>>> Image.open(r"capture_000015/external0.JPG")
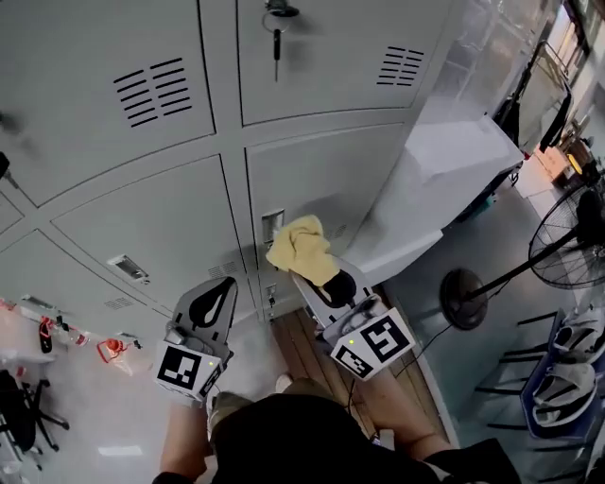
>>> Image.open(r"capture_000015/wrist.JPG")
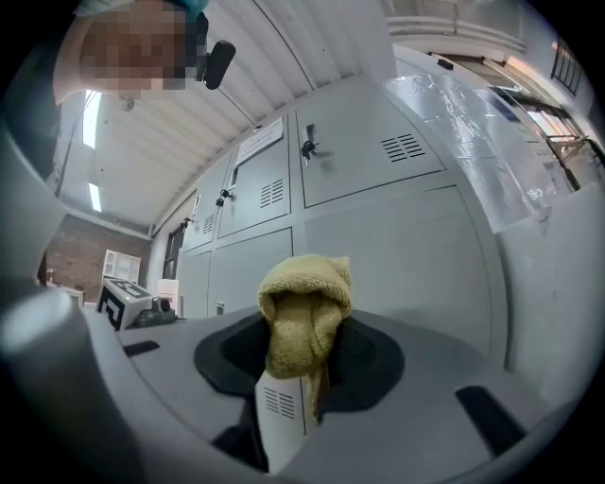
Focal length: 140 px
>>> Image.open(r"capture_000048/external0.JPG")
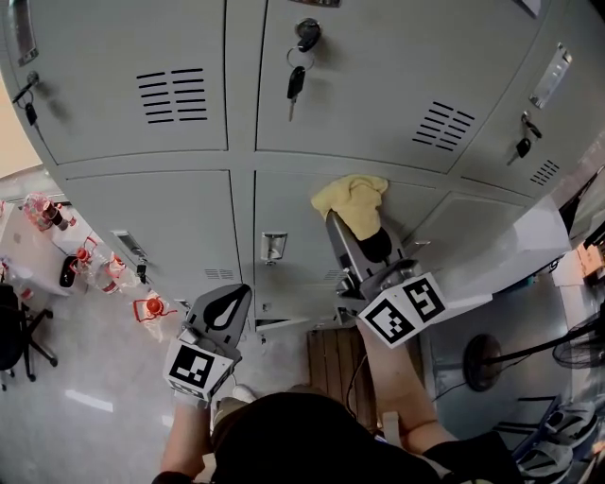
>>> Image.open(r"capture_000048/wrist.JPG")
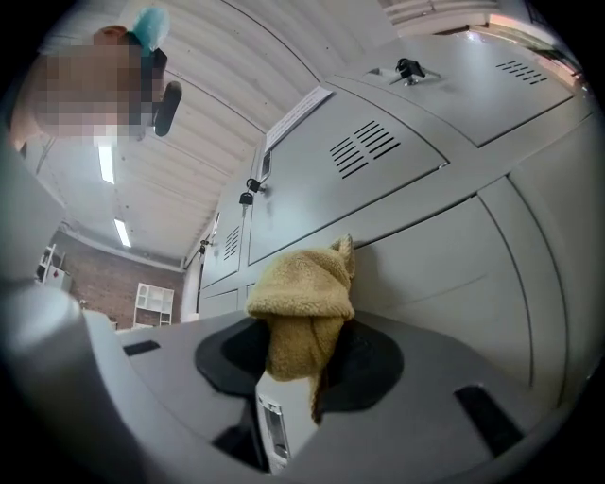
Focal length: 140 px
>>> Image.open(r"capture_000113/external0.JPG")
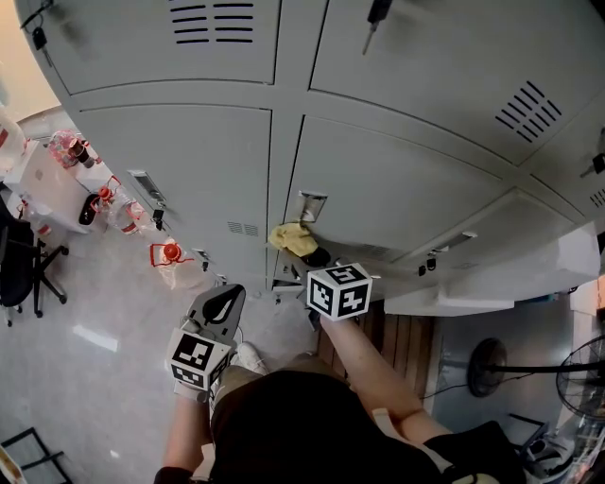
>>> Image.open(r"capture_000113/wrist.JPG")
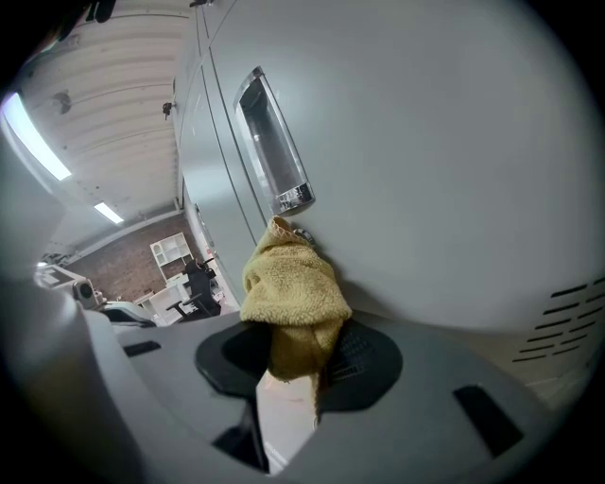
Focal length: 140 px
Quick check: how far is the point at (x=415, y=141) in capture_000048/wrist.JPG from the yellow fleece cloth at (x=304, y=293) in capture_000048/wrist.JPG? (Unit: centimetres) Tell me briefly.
Roughly 15.4 centimeters in a straight line.
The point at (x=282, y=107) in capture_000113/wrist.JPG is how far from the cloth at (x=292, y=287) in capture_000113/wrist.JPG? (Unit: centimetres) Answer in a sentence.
I get 10.2 centimeters.
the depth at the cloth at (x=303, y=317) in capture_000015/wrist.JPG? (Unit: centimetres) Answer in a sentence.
The camera is 7.3 centimeters from the cloth at (x=303, y=317) in capture_000015/wrist.JPG.
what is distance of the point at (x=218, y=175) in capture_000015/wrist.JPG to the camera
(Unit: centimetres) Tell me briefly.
Roughly 53.6 centimeters from the viewpoint.
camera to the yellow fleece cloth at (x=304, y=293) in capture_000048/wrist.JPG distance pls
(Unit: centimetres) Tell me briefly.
Roughly 6.9 centimeters from the viewpoint.
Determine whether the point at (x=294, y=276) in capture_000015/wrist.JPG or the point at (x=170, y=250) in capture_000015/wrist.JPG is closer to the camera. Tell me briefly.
The point at (x=294, y=276) in capture_000015/wrist.JPG.
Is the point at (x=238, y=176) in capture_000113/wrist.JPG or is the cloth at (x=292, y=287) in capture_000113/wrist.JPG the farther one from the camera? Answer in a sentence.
I'd go with the point at (x=238, y=176) in capture_000113/wrist.JPG.
